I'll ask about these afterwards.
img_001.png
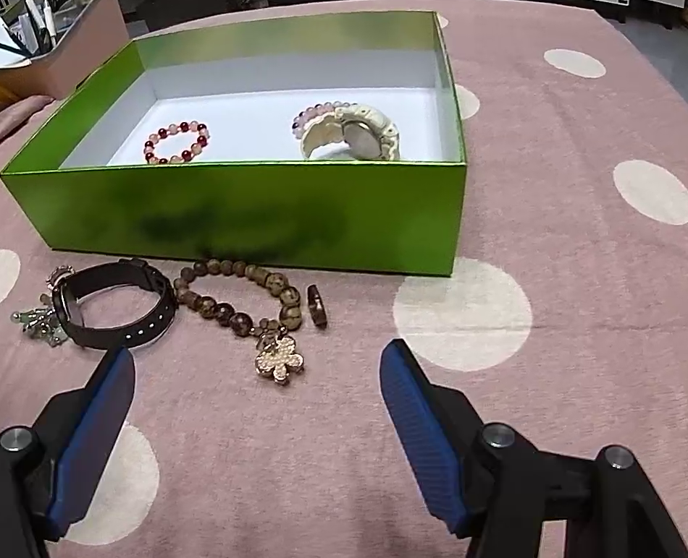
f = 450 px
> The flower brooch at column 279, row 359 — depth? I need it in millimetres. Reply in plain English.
Approximately 199 millimeters.
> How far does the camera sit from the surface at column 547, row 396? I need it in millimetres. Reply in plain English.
189 millimeters or so.
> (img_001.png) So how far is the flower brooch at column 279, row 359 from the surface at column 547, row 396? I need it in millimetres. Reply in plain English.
127 millimeters or so.
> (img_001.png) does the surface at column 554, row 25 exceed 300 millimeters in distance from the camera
Yes.
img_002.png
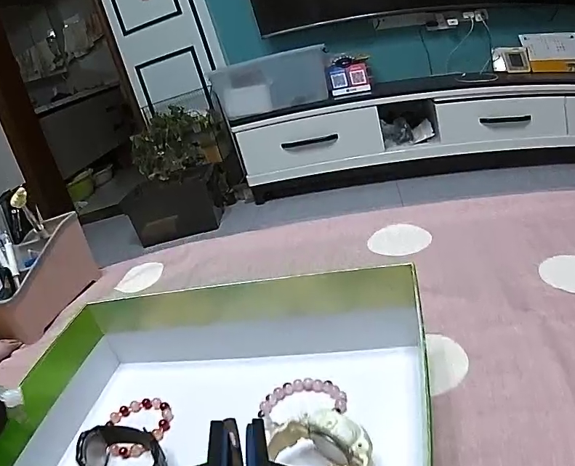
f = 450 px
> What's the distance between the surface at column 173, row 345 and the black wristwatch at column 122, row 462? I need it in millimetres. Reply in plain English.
approx 113 millimeters
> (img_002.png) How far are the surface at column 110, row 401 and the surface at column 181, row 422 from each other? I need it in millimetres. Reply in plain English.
~83 millimeters
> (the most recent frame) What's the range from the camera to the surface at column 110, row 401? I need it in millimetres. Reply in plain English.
Around 341 millimeters.
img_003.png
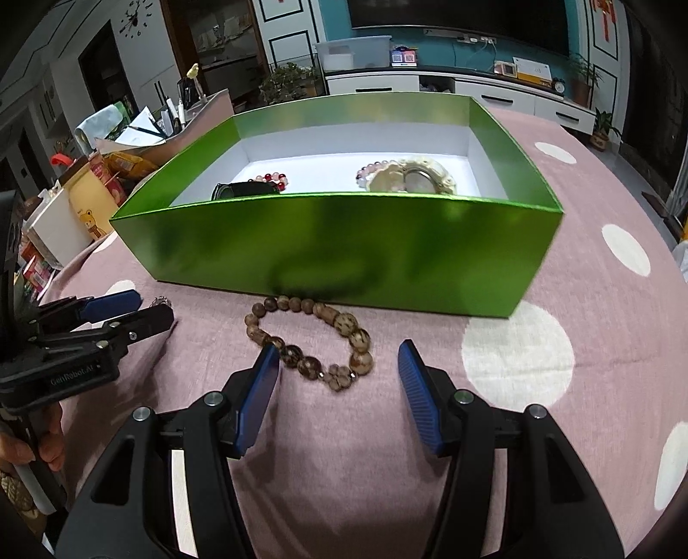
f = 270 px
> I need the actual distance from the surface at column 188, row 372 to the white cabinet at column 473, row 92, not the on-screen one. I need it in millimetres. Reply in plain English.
Best guess: 1914 millimeters.
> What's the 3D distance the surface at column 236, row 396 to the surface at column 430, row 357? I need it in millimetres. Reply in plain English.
My estimate is 92 millimeters.
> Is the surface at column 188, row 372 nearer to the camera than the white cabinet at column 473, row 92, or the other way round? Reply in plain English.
The surface at column 188, row 372.
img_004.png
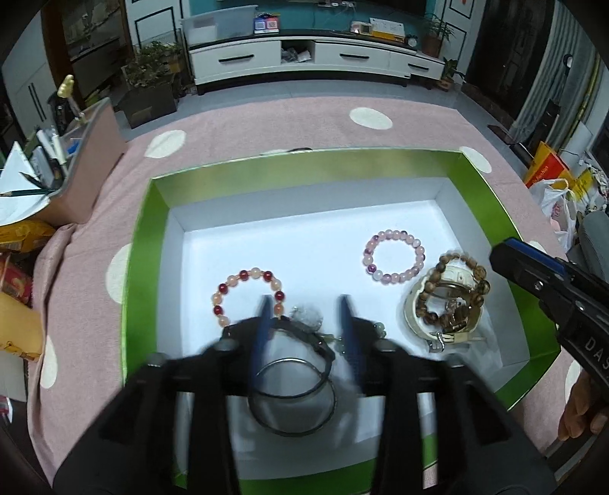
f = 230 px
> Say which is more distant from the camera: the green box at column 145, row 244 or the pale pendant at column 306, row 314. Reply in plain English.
The pale pendant is the farther one.
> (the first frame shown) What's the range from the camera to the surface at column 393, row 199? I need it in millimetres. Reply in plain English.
Depth: 197 millimeters.
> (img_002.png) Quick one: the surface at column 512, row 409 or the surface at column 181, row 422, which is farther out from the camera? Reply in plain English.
My answer is the surface at column 181, row 422.
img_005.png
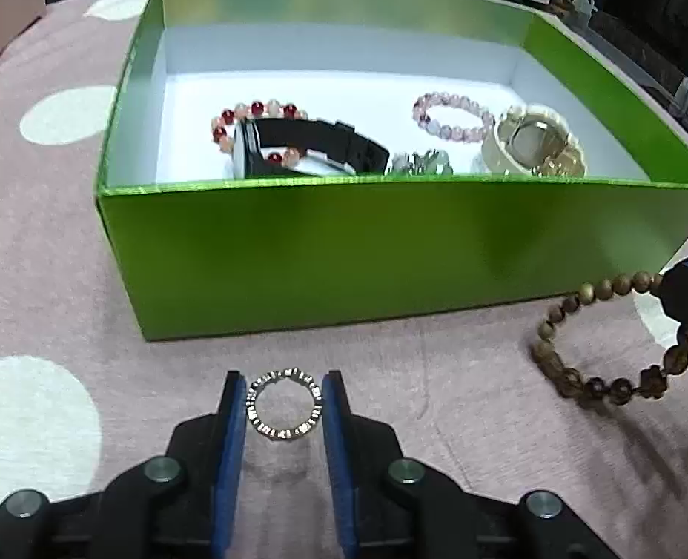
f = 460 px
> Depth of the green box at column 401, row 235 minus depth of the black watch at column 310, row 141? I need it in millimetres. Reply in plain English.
Depth difference is -84 millimeters.
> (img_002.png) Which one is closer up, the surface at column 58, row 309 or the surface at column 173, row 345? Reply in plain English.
The surface at column 173, row 345 is closest.
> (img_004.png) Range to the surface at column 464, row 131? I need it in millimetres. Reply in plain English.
That's 352 millimeters.
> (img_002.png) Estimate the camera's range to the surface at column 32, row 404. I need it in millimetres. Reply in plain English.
Estimated at 272 millimeters.
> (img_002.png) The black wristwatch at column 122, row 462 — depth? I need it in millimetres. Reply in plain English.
The depth is 274 millimeters.
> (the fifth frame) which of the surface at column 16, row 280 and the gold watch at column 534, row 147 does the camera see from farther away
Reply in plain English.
The gold watch at column 534, row 147, I'd say.
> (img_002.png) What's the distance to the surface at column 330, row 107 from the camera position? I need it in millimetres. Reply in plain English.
Maybe 1754 millimeters.
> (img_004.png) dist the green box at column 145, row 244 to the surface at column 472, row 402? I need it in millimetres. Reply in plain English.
Looks like 182 millimeters.
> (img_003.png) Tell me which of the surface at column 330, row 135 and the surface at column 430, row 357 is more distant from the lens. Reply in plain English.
The surface at column 330, row 135 is the more distant one.
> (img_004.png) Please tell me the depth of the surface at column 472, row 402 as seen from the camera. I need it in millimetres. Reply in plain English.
Maybe 46 millimeters.
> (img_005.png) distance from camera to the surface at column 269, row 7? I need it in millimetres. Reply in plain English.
The depth is 247 millimeters.
